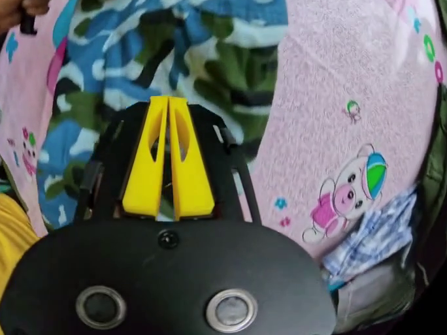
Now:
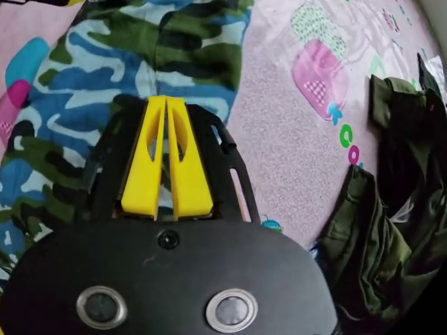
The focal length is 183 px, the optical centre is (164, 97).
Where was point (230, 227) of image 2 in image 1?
on the gripper
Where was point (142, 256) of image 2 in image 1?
on the gripper
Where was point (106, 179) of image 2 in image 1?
on the gripper
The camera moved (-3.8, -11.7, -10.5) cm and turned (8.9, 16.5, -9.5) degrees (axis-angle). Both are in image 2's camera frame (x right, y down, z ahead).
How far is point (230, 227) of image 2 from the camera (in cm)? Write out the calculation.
In image 1: it moves with the camera, so can't triangulate
Depth ≈ 4.6 cm
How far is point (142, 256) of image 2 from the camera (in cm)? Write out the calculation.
In image 1: it moves with the camera, so can't triangulate
Depth ≈ 3.9 cm
